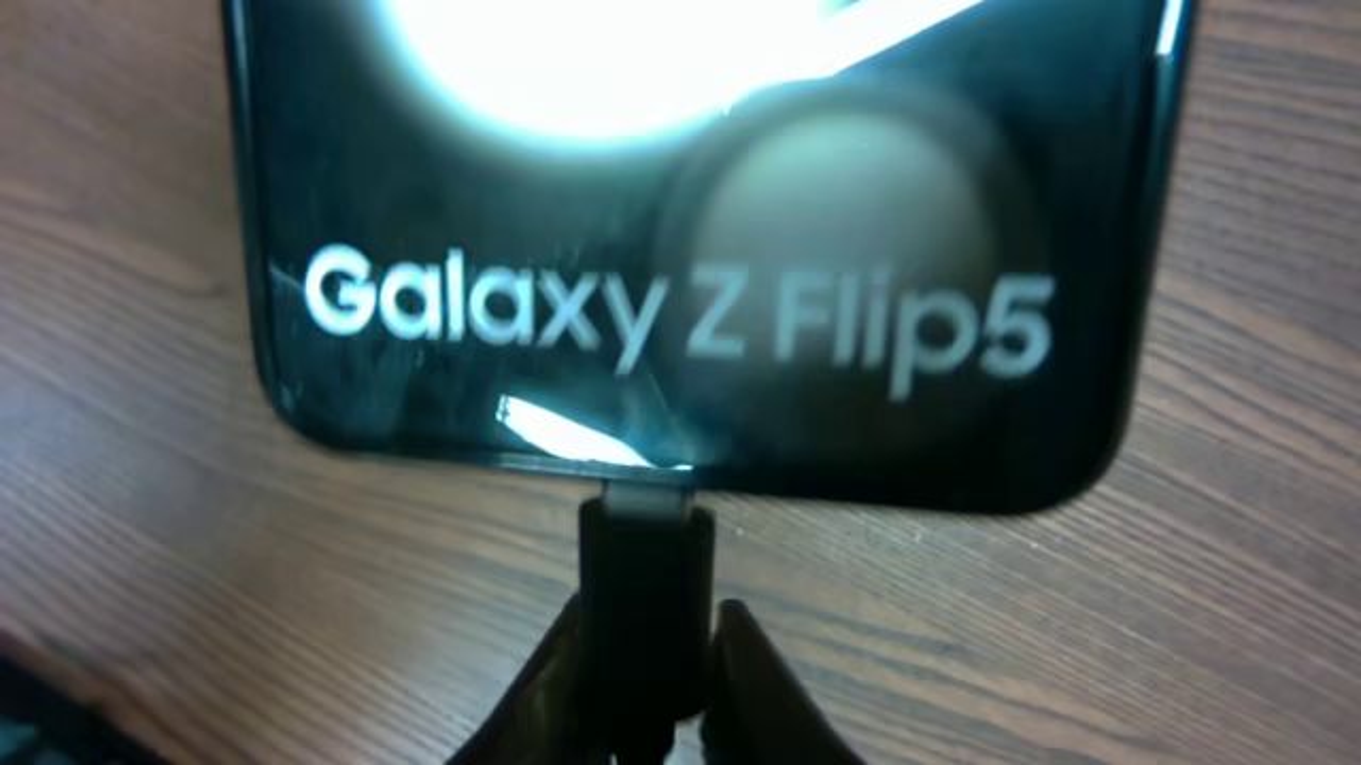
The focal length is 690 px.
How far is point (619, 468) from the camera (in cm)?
5.3
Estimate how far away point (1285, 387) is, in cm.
25.2
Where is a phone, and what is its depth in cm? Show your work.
Location: (683, 243)
Edge pixels: (247, 257), (1153, 257)
Size in pixels = 1153 - 247 = 906 px
Actual size ≈ 6.8 cm
Distance = focal length * actual size / size in pixels = 690 * 6.8 / 906 = 5.2 cm
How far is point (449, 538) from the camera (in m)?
0.296
